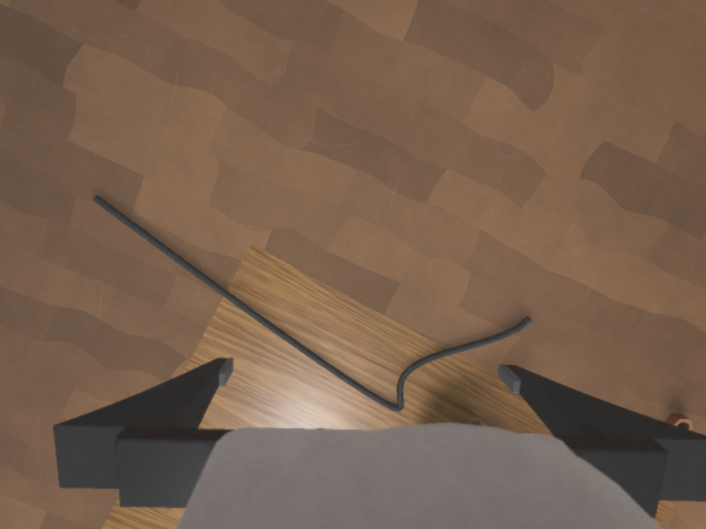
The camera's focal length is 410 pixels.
Question: What's the depth of the nut at [680, 421] in this frame? Tell me briefly.
Answer: Along the camera's viewing axis, the nut at [680, 421] is 349 millimetres out.

Question: From the camera, how far is pixel [616, 102]? Tell me briefly.
Answer: Pixel [616, 102] sits 304 millimetres from the camera.

Question: What is the depth value of pixel [329, 120]? Tell me briefly.
Answer: The estimated depth of pixel [329, 120] from the camera is 292 millimetres.

